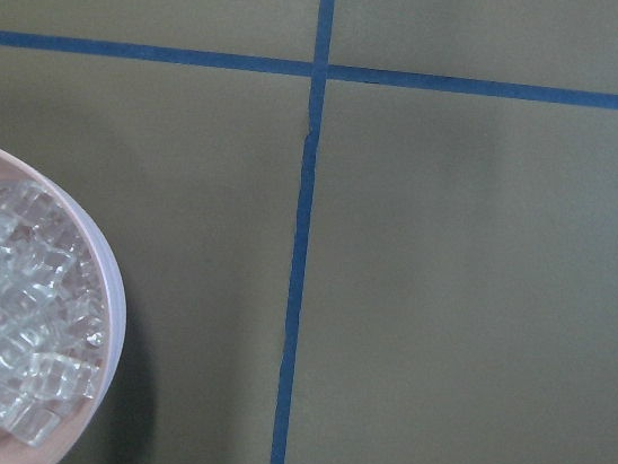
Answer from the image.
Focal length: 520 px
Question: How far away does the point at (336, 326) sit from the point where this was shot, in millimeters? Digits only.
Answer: 365

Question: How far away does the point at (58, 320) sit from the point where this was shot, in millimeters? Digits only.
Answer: 315

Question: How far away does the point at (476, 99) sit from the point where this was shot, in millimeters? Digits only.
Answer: 362

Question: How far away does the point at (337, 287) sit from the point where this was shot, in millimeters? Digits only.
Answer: 365

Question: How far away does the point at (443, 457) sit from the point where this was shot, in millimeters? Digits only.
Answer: 362

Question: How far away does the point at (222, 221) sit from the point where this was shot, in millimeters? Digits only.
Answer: 368

